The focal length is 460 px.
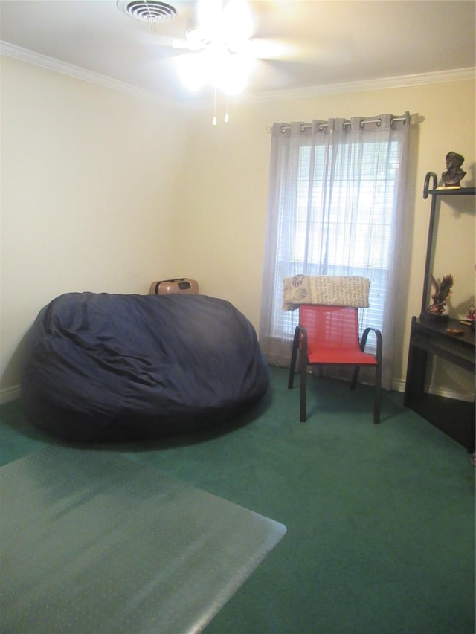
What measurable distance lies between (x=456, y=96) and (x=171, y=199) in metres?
2.61

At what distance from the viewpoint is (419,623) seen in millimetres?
1615

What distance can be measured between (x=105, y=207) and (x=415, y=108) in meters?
2.57

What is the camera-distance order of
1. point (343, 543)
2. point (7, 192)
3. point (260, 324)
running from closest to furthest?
point (343, 543) < point (7, 192) < point (260, 324)

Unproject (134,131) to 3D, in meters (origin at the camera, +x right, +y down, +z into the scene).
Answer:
(-0.92, -1.64, 4.03)

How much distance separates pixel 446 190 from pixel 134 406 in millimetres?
2514

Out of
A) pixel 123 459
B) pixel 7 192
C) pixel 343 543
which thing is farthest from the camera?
pixel 7 192

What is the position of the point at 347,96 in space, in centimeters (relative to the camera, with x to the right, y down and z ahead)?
(88, -177, 367)

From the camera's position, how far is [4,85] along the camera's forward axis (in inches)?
118

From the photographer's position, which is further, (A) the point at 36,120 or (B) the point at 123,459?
(A) the point at 36,120

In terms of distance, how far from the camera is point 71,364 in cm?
276

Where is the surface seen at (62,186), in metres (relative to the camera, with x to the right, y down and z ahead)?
(-1.34, -1.00, 3.48)

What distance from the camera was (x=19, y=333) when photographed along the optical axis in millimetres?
3330

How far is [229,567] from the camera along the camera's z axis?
1.83 meters

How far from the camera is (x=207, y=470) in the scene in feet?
8.25

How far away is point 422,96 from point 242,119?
1.54 meters

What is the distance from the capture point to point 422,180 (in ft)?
11.4

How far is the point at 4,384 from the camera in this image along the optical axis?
3.30 metres

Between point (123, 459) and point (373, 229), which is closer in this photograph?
point (123, 459)

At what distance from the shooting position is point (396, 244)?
140 inches

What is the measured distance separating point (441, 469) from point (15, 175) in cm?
332

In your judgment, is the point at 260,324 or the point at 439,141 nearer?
the point at 439,141

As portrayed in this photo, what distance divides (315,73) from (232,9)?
1368mm
